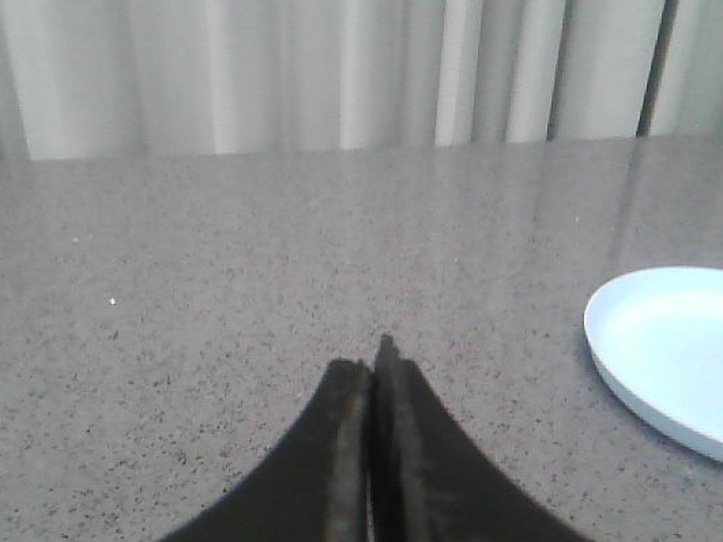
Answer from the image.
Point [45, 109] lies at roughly 0.662 meters from the camera.
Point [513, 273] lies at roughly 0.497 meters from the camera.
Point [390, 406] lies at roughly 0.102 meters from the camera.
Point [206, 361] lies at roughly 0.400 meters from the camera.
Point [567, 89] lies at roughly 0.764 meters from the camera.
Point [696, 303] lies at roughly 0.448 meters from the camera.
